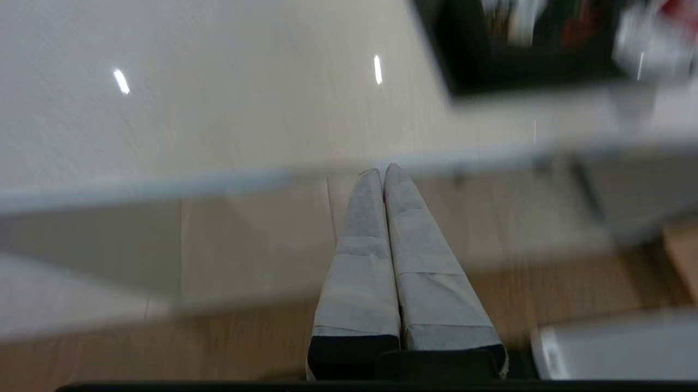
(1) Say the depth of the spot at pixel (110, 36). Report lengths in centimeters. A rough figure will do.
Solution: 39 cm
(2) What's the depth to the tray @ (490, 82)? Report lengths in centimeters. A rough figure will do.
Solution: 41 cm
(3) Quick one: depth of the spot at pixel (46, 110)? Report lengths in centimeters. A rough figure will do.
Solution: 35 cm
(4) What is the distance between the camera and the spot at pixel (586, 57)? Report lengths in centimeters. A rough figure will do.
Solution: 41 cm
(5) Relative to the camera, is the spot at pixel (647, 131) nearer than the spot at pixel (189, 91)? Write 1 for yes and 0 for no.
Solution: 0
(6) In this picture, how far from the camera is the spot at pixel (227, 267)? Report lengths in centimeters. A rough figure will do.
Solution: 117 cm
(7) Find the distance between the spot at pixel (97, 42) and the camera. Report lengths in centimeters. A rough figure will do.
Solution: 38 cm
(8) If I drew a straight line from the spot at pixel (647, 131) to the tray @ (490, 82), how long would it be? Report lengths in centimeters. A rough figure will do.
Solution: 22 cm
